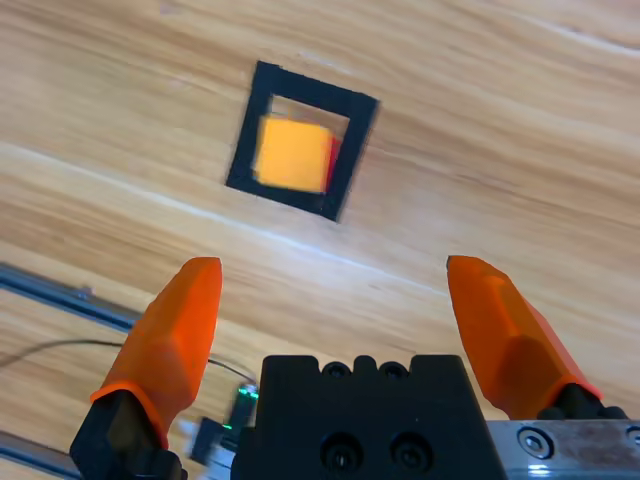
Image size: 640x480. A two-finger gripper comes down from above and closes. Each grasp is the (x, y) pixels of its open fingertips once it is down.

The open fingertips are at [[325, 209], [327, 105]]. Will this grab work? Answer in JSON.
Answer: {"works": true}

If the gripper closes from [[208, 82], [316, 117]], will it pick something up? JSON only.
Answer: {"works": false, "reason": "finger_hits_object"}

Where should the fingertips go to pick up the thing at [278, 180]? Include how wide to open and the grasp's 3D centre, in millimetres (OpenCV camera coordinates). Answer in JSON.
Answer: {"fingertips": [[254, 148], [346, 162]], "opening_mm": 65, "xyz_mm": [-14, -64, 270]}

